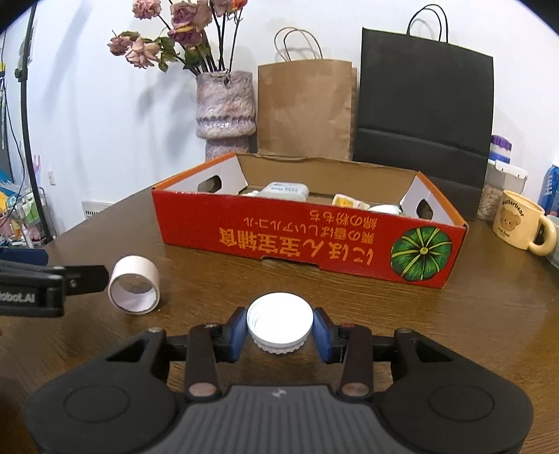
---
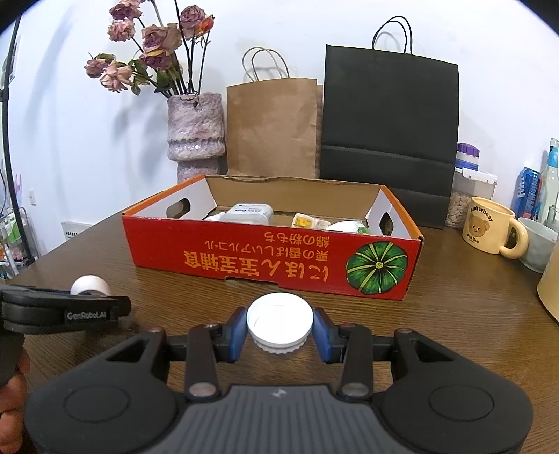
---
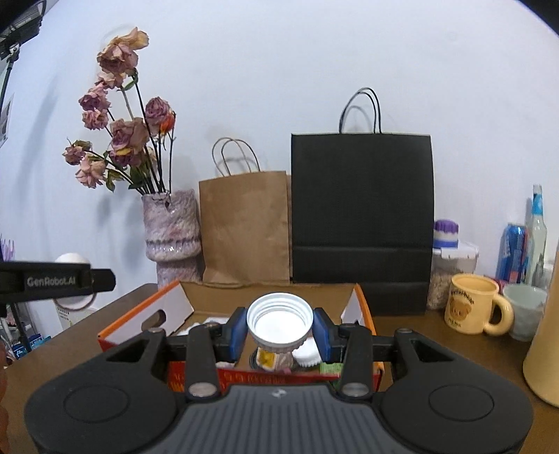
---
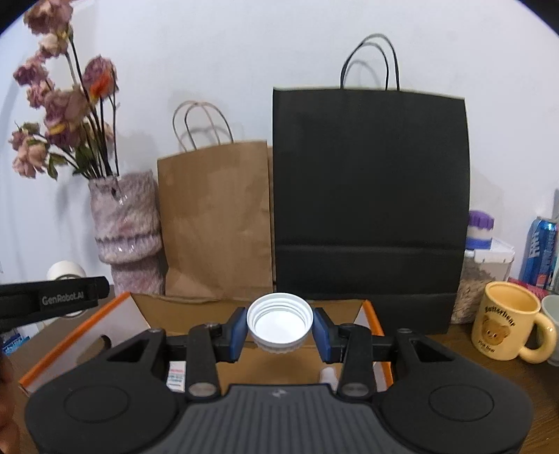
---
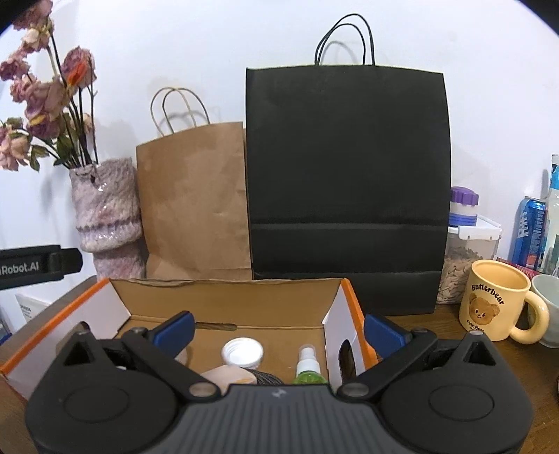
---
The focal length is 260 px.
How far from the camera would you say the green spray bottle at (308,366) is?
~220 mm

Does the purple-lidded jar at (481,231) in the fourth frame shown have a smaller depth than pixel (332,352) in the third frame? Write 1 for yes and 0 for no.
0

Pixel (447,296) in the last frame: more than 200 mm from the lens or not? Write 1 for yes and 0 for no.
1

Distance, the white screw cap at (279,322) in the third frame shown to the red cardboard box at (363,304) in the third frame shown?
~235 mm

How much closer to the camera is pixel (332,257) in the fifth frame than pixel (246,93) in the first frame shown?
147 mm

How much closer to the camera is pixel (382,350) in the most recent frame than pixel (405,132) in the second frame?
276 mm

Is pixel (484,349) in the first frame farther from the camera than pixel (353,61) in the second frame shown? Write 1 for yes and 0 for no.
0

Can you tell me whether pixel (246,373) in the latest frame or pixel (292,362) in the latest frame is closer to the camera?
Pixel (246,373) in the latest frame

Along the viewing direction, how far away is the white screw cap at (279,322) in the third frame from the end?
~138 mm

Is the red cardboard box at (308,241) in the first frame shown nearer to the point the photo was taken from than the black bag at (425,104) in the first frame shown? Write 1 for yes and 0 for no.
1

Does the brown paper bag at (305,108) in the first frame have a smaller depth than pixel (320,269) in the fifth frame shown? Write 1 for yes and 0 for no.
0

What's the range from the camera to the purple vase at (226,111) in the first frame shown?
~459 mm

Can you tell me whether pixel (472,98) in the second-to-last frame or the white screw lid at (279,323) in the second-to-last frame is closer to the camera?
The white screw lid at (279,323) in the second-to-last frame

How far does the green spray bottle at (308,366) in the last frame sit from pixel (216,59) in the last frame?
~469 mm

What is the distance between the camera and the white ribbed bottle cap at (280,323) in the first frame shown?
~136 mm

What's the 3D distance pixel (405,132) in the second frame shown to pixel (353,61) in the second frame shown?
~159 mm

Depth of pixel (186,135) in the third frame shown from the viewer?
~573 mm

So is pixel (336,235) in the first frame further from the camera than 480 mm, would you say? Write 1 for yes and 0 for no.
0

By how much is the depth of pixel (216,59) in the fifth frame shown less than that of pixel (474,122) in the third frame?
71 mm

